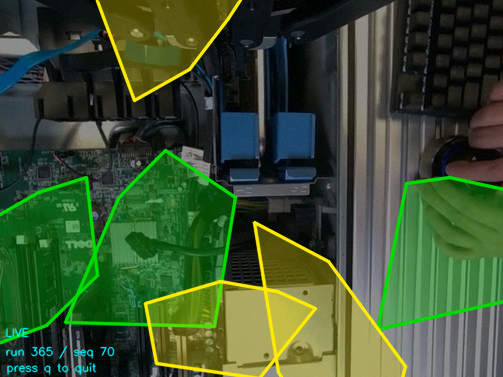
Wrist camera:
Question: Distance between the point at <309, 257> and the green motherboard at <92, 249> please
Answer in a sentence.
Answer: Measured point to point, the point at <309, 257> and the green motherboard at <92, 249> are 8.6 inches apart.

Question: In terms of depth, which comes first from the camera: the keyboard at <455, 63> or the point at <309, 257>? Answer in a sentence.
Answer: Depth-wise, of the keyboard at <455, 63> and the point at <309, 257>, the nearer is the point at <309, 257>.

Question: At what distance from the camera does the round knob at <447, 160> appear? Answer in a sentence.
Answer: From where the picture was taken, the round knob at <447, 160> is about 12.7 inches away.

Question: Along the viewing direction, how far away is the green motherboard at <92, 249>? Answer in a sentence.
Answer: Measured from the camera, the green motherboard at <92, 249> is 11.9 inches away.

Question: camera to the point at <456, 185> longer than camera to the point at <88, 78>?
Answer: Yes.

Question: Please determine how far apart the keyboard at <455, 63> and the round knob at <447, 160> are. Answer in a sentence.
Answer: Measured in 3D, the distance from the keyboard at <455, 63> to the round knob at <447, 160> is 3.9 inches.

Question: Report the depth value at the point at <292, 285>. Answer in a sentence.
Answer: The distance from the camera to the point at <292, 285> is 6.9 inches.

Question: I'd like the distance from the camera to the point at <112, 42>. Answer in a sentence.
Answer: The camera is separated from the point at <112, 42> by 8.0 inches.

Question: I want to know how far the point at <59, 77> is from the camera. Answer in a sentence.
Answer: The camera is separated from the point at <59, 77> by 8.6 inches.

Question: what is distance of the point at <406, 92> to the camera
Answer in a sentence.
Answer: Relative to the camera, the point at <406, 92> sits at a depth of 12.4 inches.

